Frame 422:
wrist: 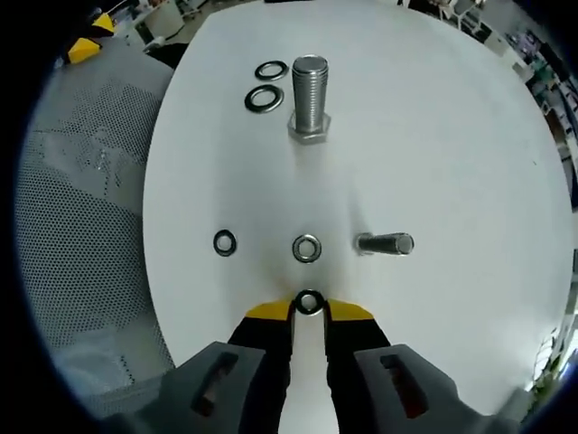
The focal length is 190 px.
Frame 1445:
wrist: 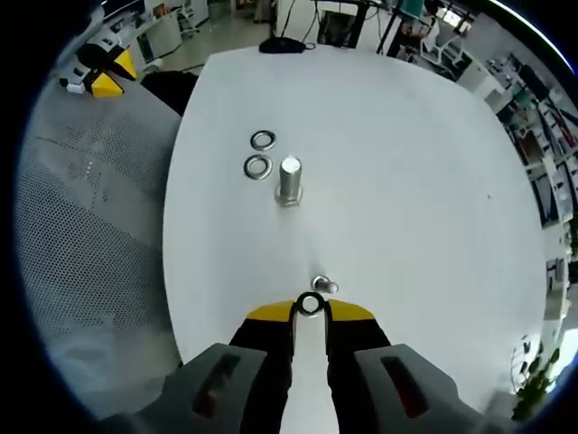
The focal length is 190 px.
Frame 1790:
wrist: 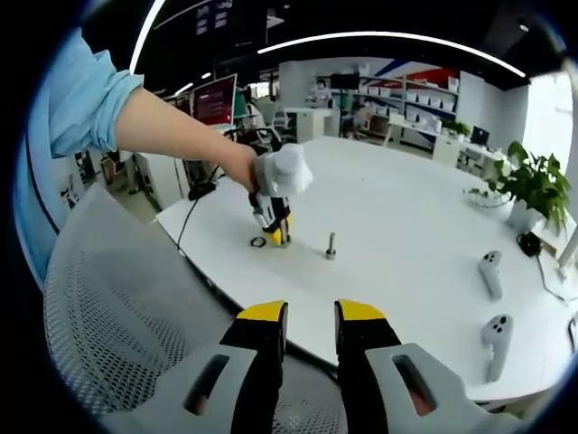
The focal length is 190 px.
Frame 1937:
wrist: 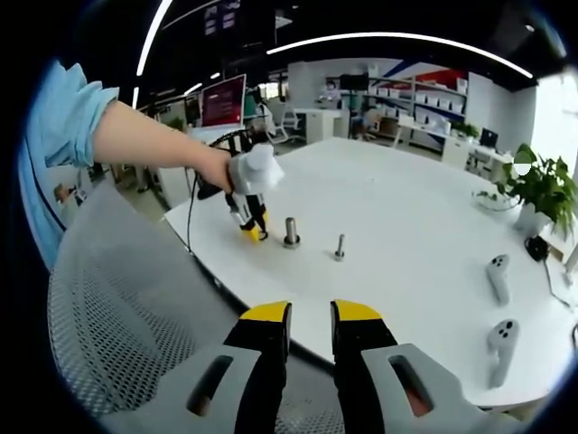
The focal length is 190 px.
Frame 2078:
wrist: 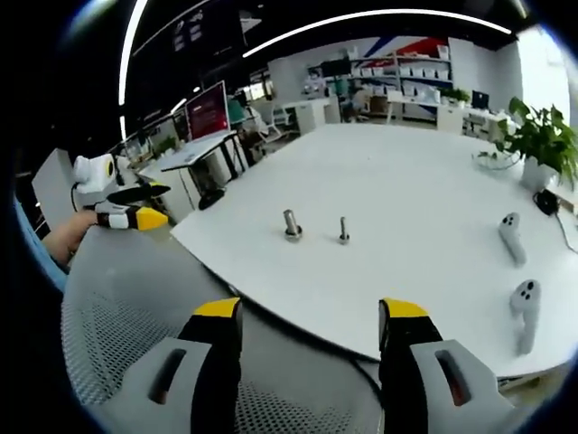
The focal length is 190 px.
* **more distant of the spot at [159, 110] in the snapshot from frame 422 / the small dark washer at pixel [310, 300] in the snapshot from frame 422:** the spot at [159, 110] in the snapshot from frame 422
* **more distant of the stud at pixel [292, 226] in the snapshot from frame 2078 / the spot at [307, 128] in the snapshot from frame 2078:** the spot at [307, 128] in the snapshot from frame 2078
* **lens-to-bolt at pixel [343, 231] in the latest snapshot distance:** 35.2 cm
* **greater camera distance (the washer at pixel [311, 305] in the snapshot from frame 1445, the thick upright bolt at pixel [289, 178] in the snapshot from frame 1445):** the thick upright bolt
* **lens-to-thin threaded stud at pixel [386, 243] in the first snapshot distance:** 8.0 cm
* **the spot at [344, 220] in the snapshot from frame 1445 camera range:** 21.9 cm
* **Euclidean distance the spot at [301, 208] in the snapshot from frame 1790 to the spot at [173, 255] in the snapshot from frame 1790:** 35.7 cm
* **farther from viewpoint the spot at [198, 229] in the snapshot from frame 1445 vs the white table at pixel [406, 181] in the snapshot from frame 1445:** the white table at pixel [406, 181] in the snapshot from frame 1445
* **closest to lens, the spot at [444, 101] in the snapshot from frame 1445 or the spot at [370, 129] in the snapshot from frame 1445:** the spot at [370, 129] in the snapshot from frame 1445
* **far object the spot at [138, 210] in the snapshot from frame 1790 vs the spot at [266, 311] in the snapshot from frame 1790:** the spot at [138, 210] in the snapshot from frame 1790
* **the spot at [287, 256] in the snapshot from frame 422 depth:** 12.9 cm
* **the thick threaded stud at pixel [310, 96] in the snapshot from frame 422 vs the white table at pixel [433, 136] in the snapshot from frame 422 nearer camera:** the thick threaded stud
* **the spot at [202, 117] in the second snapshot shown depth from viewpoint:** 25.1 cm
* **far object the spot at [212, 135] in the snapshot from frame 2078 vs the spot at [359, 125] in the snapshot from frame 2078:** the spot at [359, 125] in the snapshot from frame 2078
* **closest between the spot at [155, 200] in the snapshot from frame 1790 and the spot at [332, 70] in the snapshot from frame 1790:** the spot at [155, 200] in the snapshot from frame 1790
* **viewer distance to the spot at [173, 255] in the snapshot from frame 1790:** 37.7 cm
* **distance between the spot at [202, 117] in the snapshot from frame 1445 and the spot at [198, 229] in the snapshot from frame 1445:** 18.7 cm
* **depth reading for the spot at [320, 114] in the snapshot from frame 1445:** 26.7 cm
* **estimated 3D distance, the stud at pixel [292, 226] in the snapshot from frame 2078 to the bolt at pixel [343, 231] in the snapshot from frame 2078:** 10.5 cm
